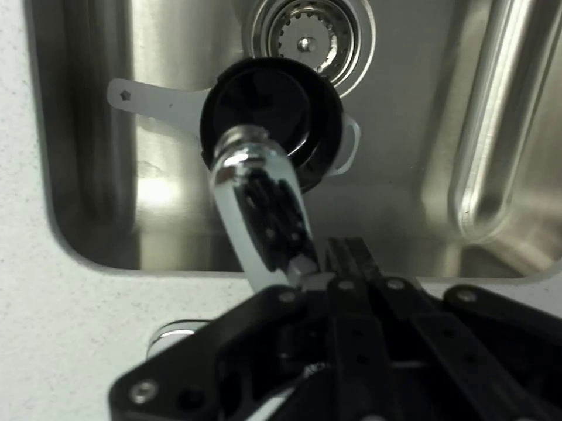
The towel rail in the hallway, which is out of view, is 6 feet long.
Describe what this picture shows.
A wrist or gripper camera looks down past a shiny faucet at a dark round container with a pale handle sitting in a metal sink near the drain.
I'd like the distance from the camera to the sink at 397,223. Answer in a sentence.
The depth at the sink at 397,223 is 18.4 inches.
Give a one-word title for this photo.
Sink
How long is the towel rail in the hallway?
The towel rail in the hallway is 6 feet long.
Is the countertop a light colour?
Yes, the countertop is a light, speckled colour.
